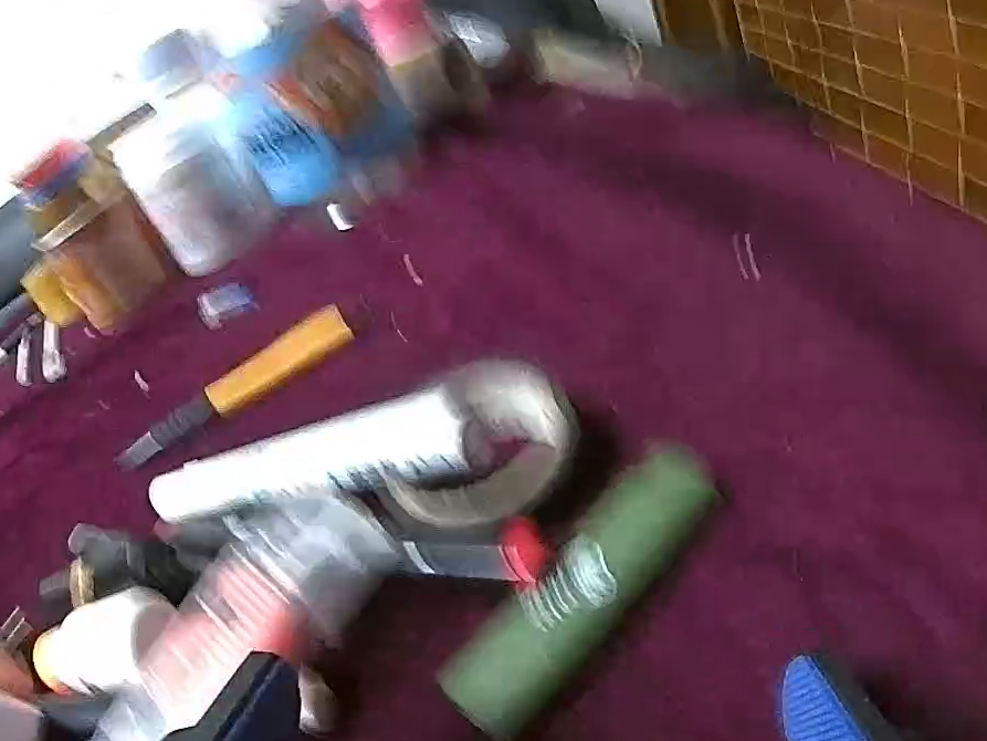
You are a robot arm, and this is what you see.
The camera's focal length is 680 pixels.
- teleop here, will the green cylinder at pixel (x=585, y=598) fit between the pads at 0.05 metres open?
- yes
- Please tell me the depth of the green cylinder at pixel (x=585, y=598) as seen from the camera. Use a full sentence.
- The estimated depth of the green cylinder at pixel (x=585, y=598) from the camera is 149 millimetres.
